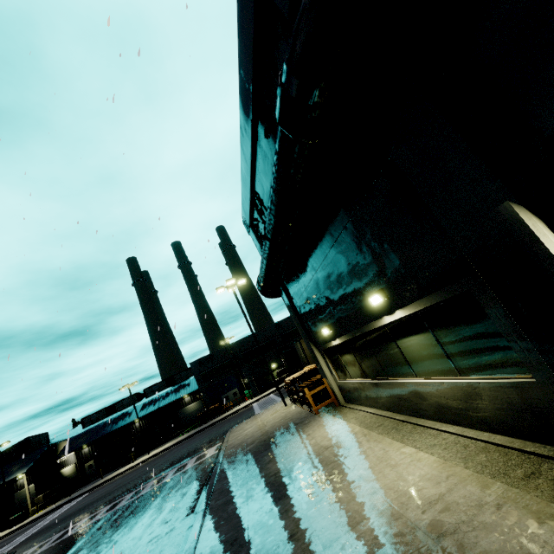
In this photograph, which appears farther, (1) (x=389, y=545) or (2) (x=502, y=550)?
(1) (x=389, y=545)

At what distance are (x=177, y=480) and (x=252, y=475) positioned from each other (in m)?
8.97

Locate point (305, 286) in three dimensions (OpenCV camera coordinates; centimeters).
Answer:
(118, 41, 1131)

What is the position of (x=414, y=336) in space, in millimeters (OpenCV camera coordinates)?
(3103, 1341, 6266)

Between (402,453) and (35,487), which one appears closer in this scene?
(402,453)

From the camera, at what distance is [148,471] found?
2436cm

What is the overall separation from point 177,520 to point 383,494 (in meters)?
8.15

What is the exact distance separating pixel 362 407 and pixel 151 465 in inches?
1066

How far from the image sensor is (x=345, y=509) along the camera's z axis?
16.1 ft

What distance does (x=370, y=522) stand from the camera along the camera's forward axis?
4.30 m

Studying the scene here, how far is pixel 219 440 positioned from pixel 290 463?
51.2 feet

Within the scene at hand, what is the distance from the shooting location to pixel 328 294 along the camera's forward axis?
9.49 m

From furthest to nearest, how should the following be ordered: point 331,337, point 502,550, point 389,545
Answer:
1. point 331,337
2. point 389,545
3. point 502,550

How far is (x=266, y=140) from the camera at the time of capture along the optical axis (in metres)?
9.23

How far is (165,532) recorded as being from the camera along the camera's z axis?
8781 mm

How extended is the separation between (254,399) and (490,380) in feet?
129

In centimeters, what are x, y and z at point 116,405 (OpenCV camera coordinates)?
(-3215, 2574, 5547)

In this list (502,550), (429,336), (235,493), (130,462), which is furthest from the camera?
(130,462)

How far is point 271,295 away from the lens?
1414cm

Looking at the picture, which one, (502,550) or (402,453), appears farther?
(402,453)

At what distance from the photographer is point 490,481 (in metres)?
3.90

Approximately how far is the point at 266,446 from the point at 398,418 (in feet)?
20.8

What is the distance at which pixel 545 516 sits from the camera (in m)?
3.05
